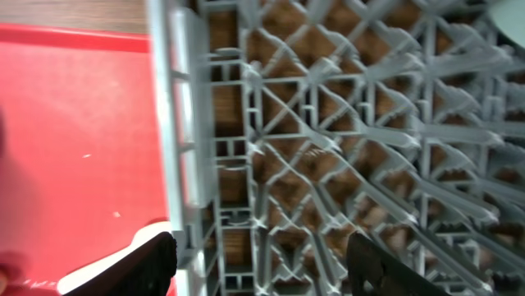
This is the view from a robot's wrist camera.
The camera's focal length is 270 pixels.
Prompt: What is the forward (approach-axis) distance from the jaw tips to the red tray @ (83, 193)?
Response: In the gripper's forward direction, the gap from the tips to the red tray measures 167mm.

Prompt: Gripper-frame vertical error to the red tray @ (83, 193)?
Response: The TCP, moving up or down in gripper coordinates to center on the red tray @ (83, 193), needs to go 94mm down.

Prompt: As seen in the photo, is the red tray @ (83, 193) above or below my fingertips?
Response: In the photo, the red tray @ (83, 193) is above the fingertips.

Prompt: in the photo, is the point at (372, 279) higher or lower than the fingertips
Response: The point at (372, 279) is lower in the photo.

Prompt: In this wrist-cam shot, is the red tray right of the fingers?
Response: No

